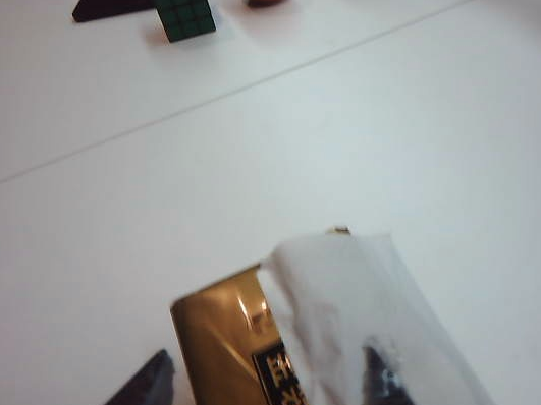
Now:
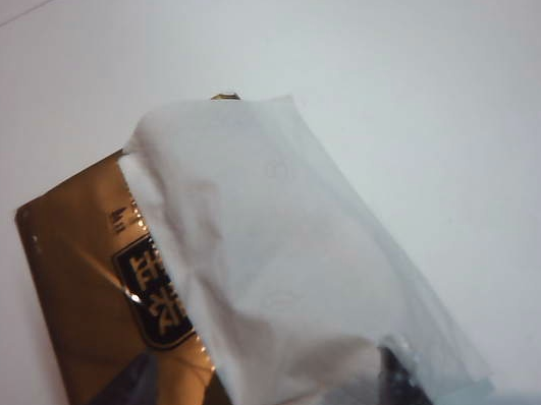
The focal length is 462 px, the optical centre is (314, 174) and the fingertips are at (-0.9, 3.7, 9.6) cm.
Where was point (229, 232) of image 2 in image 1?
[348, 350]
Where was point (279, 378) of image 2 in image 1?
out of view
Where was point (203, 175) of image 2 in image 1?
[328, 300]
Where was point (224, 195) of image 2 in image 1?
[344, 319]
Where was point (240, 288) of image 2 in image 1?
[357, 400]
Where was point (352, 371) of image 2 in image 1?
out of view
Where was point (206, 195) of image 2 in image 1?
[330, 317]
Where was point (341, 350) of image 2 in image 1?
out of view
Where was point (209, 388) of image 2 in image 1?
out of view
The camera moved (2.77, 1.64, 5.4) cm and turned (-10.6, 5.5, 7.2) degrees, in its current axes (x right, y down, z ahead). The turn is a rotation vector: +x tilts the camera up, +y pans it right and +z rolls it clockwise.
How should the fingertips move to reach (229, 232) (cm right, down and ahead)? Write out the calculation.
Same point in image 1: (348, 350)
Lens distortion: small
Without the rotation = (348, 350) rotated by (10.6, -5.5, -7.2) degrees = (318, 255)
Disparity in x = 318 - 229 = 89 px
Pixels from centre = 318 - 314 = 4 px
Depth = (focal length · move right - pixels from centre · move ahead) / disparity = (462 · 2.77 - 4 · 5.4) / 89 = (1279.74 - 21.6) / 89 = 1258.14 / 89 = 14.1 cm
Right of the camera = (x - centre x) · depth / focal length = (229 - 314) · 14.1 / 462 = -2.6 cm
Down from the camera = (y - centre y) · depth / focal length = (232 - 174) · 14.1 / 462 = 1.8 cm
From the fingertips = (right, down, depth) - fingertips = (-2.6, 1.8, 14.1) - (-0.9, 3.7, 9.6) = (-1.7, -1.9, 4.5) cm
If I closed now, would that point be between the fingertips? no
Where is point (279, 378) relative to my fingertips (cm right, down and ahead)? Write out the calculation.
Same point in image 1: out of view, so can't triangulate
Depth by eye ≈ 12.1 cm
Right of the camera = (x - centre x) · depth / focal length = (279 - 314) · 12.1 / 462 = -0.9 cm
Down from the camera = (y - centre y) · depth / focal length = (378 - 174) · 12.1 / 462 = 5.3 cm
From the fingertips = (right, down, depth) - fingertips = (-0.9, 5.3, 12.1) - (-0.9, 3.7, 9.6) = (0.0, 1.6, 2.5) cm
If I closed now, would that point be between the fingertips? no
